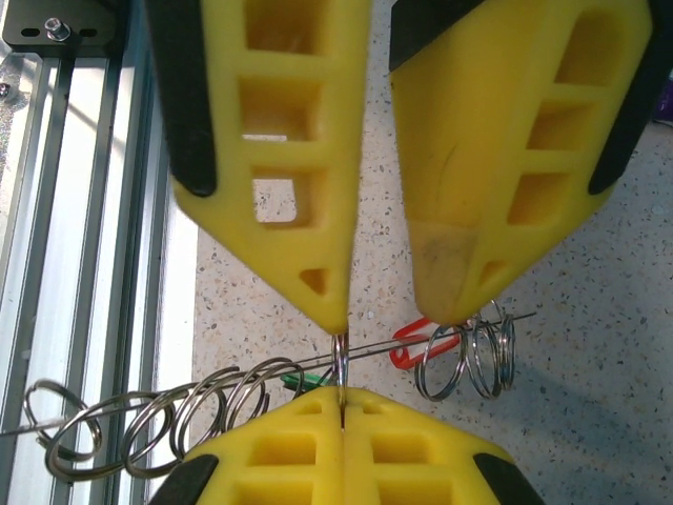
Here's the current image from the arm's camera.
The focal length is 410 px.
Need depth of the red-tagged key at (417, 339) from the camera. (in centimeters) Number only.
22.0

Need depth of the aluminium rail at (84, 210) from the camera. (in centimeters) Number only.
23.7

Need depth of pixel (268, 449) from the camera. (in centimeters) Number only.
7.1

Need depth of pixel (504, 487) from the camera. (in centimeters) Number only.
5.5

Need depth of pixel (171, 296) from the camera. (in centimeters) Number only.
22.8

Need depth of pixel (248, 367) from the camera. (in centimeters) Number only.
21.7

